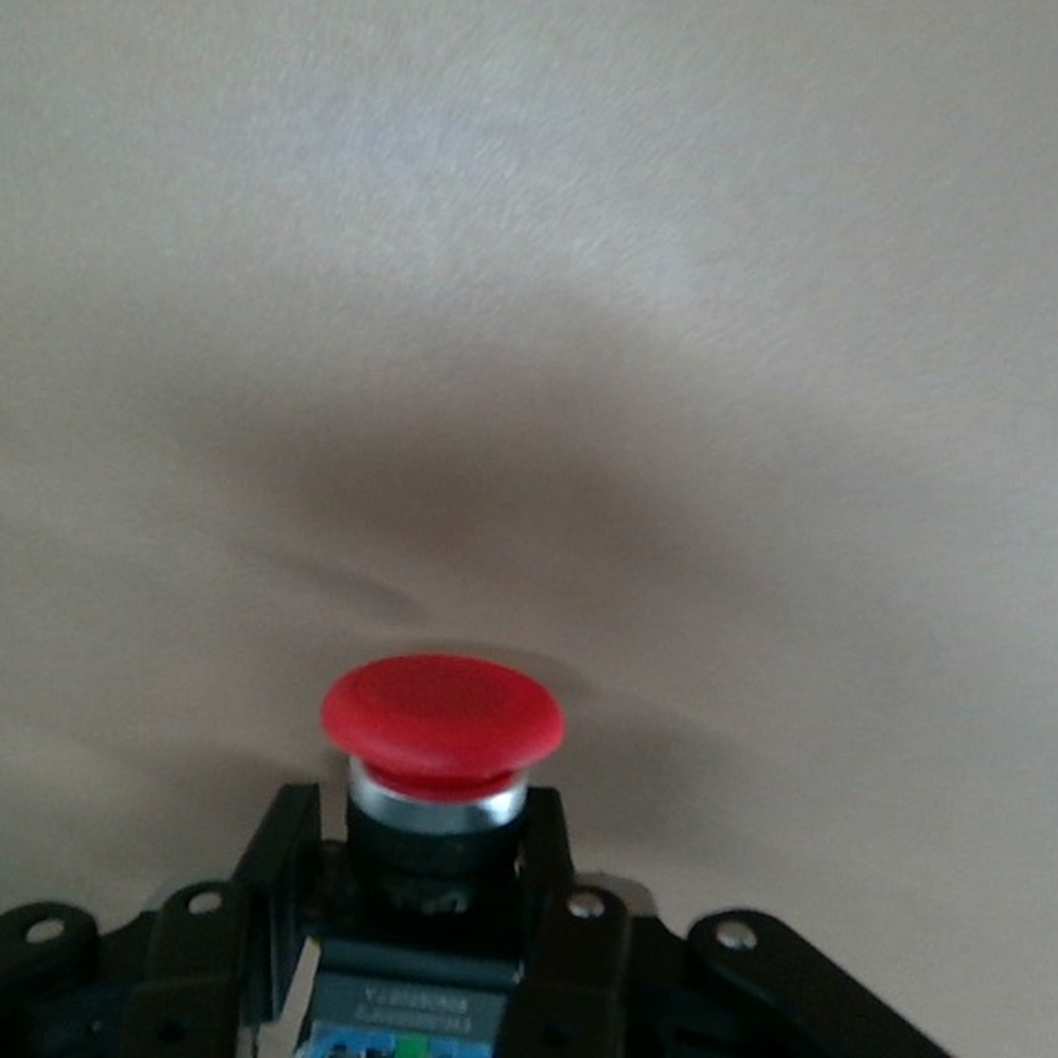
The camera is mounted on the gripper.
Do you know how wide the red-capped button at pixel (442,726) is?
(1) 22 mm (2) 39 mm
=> (2) 39 mm
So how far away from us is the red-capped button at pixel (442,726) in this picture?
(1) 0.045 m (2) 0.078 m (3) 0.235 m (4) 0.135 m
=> (4) 0.135 m
